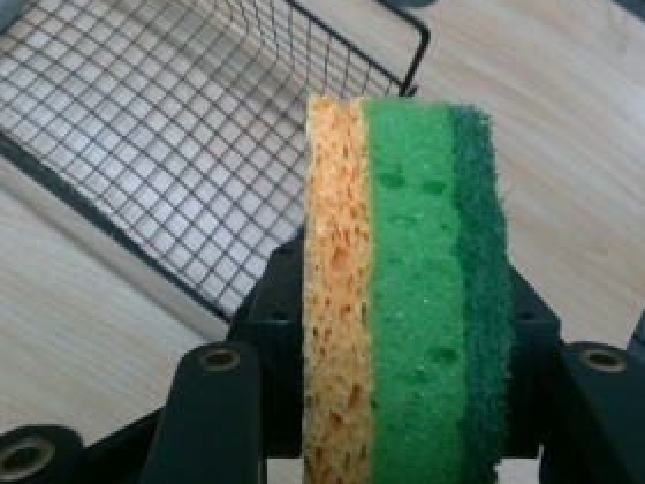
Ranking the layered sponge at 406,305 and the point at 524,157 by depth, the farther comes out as the point at 524,157.
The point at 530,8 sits 36 cm from the camera.
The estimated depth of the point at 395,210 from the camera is 7 cm.
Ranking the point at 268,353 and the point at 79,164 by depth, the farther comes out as the point at 79,164.
